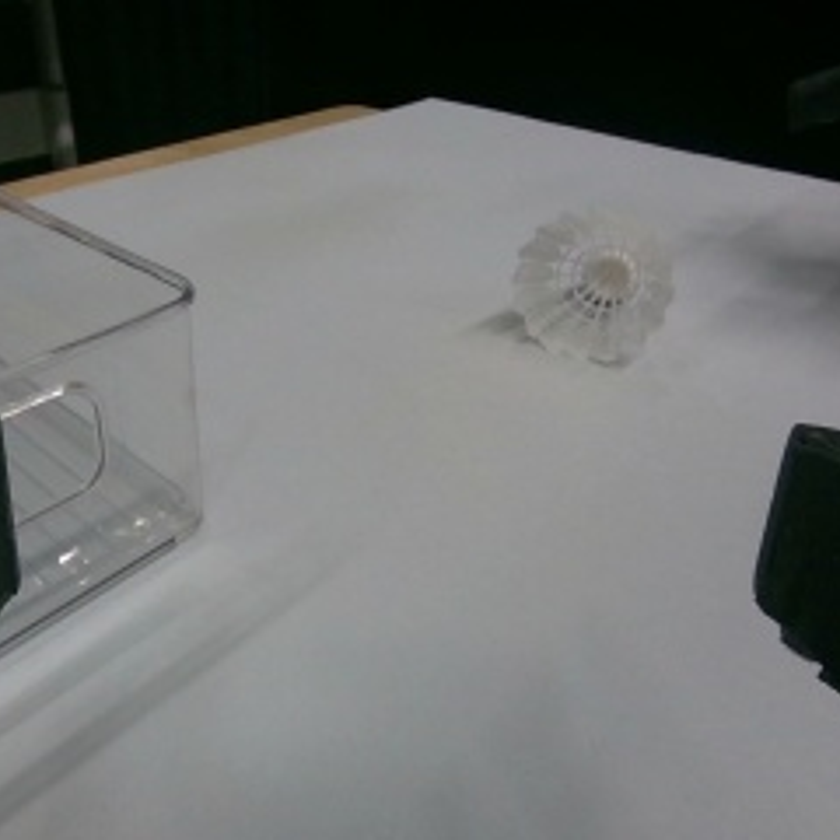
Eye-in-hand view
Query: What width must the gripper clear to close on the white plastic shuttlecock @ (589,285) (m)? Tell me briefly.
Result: Just about 0.061 m.
